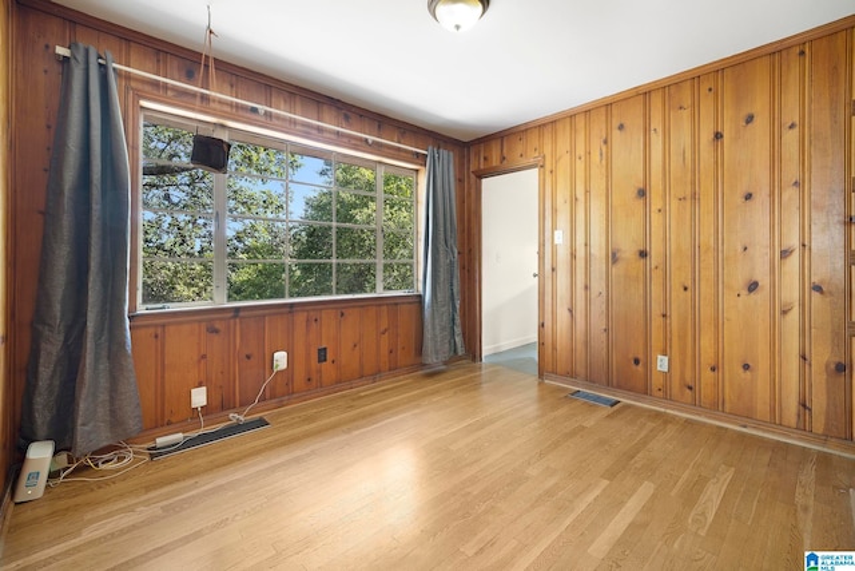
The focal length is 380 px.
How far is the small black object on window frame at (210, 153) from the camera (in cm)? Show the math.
Opposite edges: (191, 150), (229, 157)
Real size ≈ 21.3 cm
Size in the image = √((229 − 191)² + (157 − 150)²) = 39 px
Depth = focal length × real size / size in the image = 380 × 21.3 / 39 = 207.5 cm
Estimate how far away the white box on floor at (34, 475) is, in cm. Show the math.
Opposite edges: (42, 440), (25, 502)
Real size ≈ 29.4 cm
Size in the image = √((42 − 25)² + (502 − 440)²) = 64 px
Depth = focal length × real size / size in the image = 380 × 29.4 / 64 = 174.6 cm
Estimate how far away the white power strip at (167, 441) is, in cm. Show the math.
Opposite edges: (153, 444), (184, 438)
Real size ≈ 18.7 cm
Size in the image = √((184 − 153)² + (444 − 438)²) = 32 px
Depth = focal length × real size / size in the image = 380 × 18.7 / 32 = 222.1 cm
